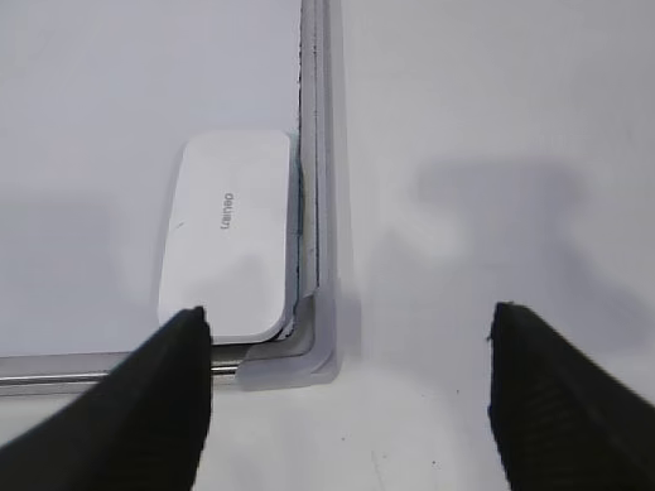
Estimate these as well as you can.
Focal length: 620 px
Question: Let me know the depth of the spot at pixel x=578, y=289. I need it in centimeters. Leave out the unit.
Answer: 34.4

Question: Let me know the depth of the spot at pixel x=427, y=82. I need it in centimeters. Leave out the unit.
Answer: 43.8

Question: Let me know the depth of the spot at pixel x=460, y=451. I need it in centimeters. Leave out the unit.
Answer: 30.2

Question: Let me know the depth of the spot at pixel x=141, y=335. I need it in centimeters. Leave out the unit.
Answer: 34.0

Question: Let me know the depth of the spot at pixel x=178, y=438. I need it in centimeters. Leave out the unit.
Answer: 10.4

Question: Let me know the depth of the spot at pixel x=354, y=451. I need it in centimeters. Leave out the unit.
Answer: 30.5

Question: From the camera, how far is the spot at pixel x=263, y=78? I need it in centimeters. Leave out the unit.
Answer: 44.4

